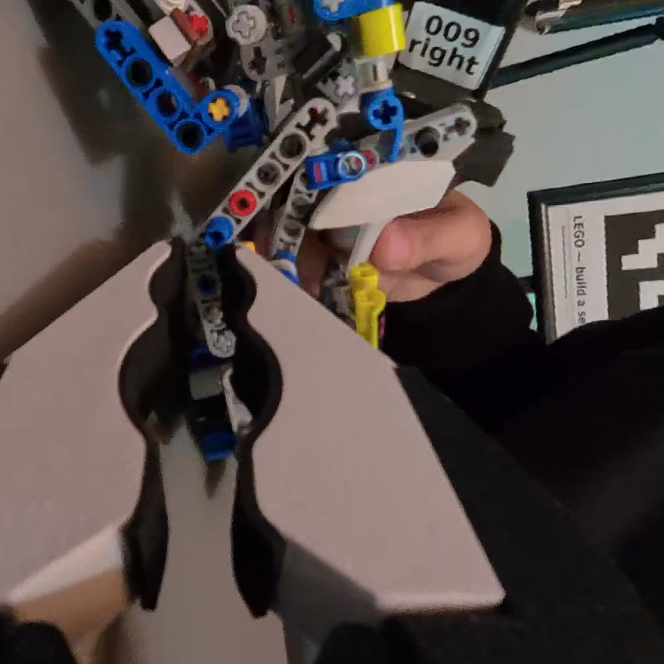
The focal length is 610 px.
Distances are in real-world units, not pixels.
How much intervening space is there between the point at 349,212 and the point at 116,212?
6.5 cm

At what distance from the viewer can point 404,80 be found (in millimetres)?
276

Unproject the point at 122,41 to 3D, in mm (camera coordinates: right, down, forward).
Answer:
(-46, -63, 121)

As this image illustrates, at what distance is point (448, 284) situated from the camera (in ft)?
1.13

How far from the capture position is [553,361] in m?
0.37

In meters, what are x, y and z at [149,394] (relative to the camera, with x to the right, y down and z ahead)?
(-0.032, 0.010, 0.100)

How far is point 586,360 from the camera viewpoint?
360 millimetres

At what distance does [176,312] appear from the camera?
5.19 inches

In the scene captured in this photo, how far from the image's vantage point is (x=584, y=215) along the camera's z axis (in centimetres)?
91.6

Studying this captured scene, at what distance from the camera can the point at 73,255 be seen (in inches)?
5.10

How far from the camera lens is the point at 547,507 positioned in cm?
8.3

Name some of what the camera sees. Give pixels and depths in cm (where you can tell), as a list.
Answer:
- grey holed beam [215, 315]
- black sleeve [651, 453]: 31.2 cm
